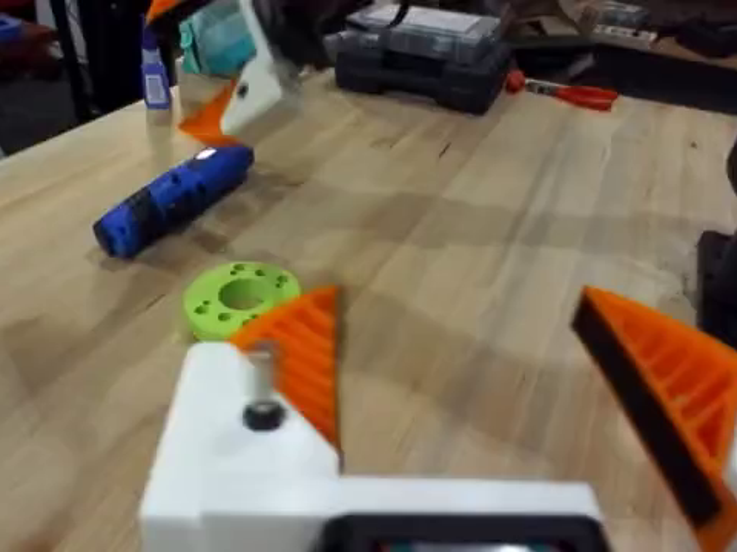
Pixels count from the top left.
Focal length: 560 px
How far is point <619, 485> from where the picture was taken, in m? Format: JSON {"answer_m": 0.338}
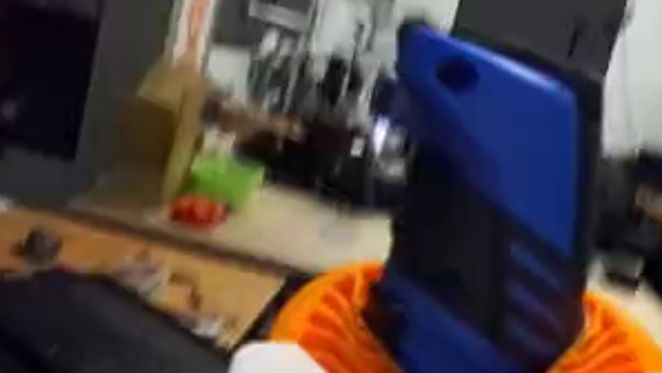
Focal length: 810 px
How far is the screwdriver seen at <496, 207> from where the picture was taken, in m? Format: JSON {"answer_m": 0.164}
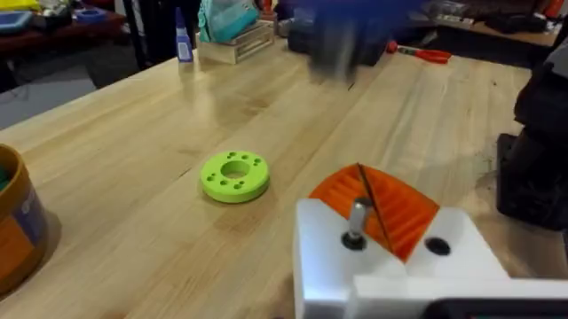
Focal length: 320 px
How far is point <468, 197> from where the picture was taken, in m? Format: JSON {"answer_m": 0.428}
